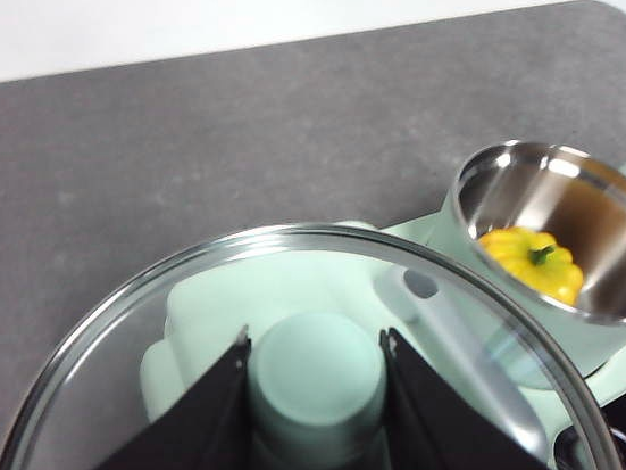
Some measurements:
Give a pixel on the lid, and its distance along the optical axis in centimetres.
column 117, row 340, 16.4 centimetres
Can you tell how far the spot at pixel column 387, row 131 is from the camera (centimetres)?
60.7 centimetres
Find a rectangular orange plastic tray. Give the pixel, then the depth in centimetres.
This photo doesn't show any rectangular orange plastic tray.
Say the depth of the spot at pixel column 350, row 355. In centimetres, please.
10.8 centimetres
